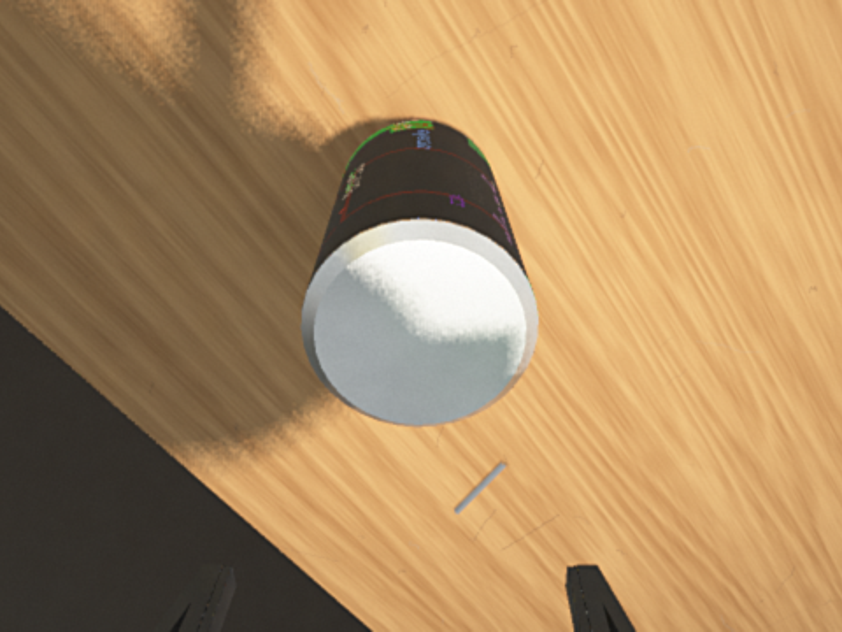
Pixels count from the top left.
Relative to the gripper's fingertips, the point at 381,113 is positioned 0.7 inches to the left, 2.1 inches up and 7.5 inches forward.
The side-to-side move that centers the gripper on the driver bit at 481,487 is 1.1 inches to the right.
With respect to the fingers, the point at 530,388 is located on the right.
